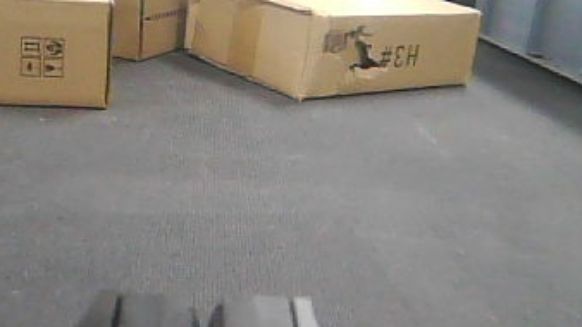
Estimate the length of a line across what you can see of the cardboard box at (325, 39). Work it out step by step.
Physical span ≈ 32.1 cm
Opposite edges: (186, 39), (476, 39)
Span in the image = 476 - 186 = 290 px
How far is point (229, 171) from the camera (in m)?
0.637
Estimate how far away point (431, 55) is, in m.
0.918
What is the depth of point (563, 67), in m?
1.018
